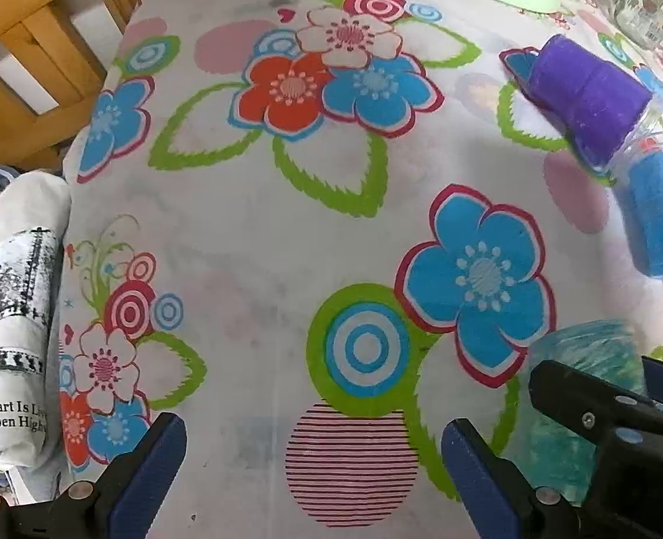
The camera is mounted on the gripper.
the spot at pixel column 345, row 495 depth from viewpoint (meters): 0.131
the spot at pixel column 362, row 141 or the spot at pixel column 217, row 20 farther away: spot at pixel column 217, row 20
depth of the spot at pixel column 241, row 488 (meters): 0.130
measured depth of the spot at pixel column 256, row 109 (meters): 0.186
